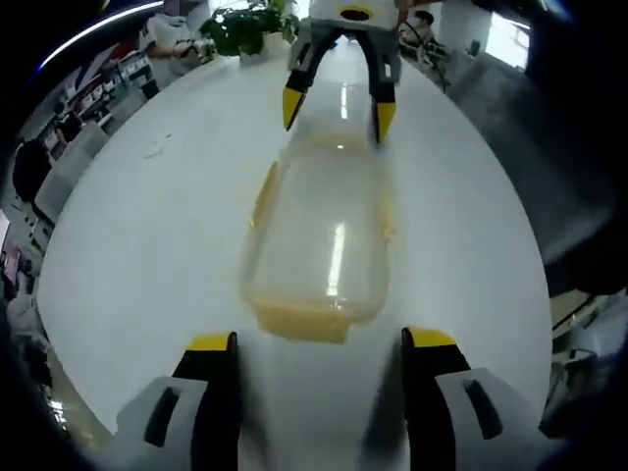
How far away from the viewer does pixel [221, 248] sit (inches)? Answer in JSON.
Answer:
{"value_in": 6.7}
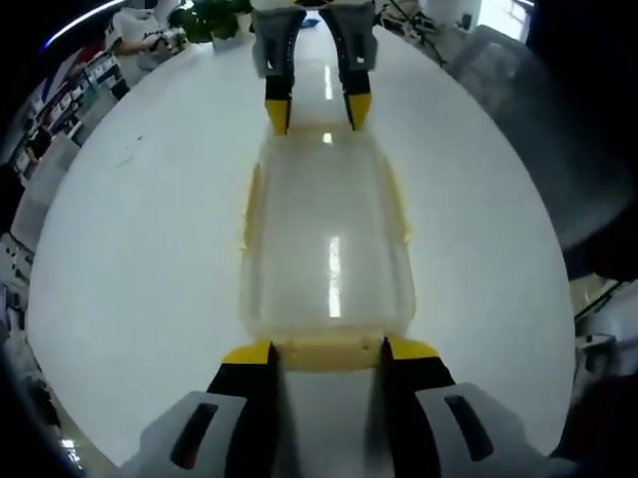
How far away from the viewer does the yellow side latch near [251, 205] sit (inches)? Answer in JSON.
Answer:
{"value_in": 6.4}
